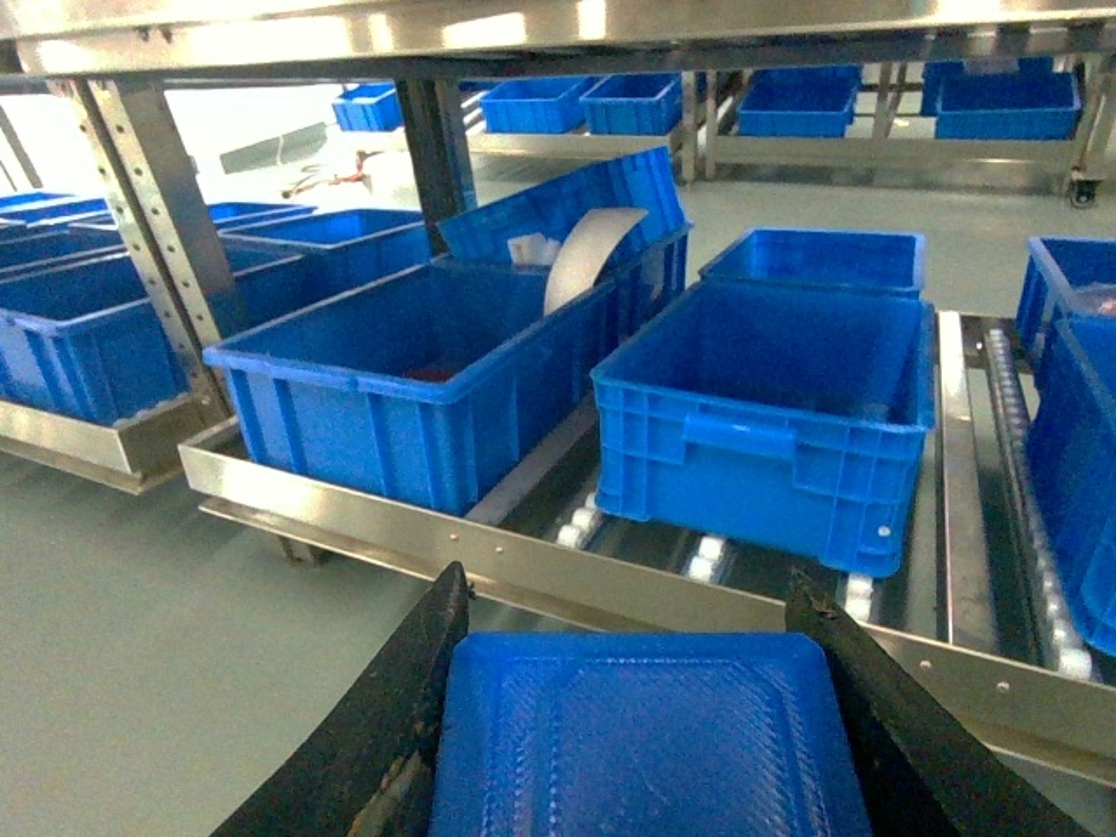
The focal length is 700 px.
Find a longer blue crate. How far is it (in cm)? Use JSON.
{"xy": [700, 449], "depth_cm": 69.3}
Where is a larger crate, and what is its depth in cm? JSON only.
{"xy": [1071, 443], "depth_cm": 70.6}
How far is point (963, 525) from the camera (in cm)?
70.7
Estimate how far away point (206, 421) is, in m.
1.084
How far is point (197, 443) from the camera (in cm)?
93.5
